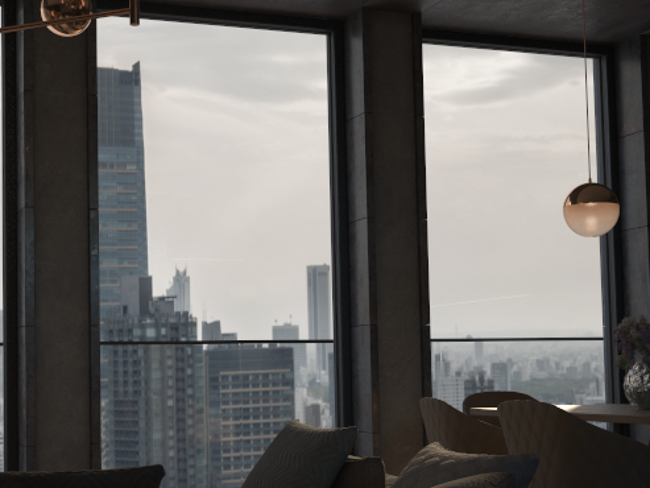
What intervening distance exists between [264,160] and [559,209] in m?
1.99

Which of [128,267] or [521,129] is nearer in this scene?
[128,267]

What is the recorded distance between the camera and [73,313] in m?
5.87

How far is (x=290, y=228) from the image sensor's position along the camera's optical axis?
670cm

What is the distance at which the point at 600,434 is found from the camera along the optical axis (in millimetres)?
3983

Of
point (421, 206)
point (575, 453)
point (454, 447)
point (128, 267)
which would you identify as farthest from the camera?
point (421, 206)

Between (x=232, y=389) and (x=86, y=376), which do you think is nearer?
(x=86, y=376)

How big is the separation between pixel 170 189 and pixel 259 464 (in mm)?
2861

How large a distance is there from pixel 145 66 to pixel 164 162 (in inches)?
21.4

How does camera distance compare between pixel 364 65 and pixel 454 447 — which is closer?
pixel 454 447

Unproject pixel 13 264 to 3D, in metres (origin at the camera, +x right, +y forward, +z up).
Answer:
(-1.63, 6.00, -0.11)

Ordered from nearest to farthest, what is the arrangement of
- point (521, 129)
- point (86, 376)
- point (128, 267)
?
point (86, 376) → point (128, 267) → point (521, 129)

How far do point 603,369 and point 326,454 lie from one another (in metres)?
4.26

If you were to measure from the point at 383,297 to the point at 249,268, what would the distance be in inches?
30.3

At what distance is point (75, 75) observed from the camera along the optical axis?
6016 mm

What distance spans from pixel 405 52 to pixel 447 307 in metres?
1.53

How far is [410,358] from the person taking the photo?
6.62m

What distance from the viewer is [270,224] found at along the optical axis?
666 cm

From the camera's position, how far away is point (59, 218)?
5.90 m

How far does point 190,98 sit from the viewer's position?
6.54 m

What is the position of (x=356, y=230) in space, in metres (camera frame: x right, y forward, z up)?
(0.18, 6.69, 0.08)

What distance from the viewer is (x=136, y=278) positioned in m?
6.30

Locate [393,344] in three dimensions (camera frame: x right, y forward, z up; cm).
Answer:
(38, 659, -57)
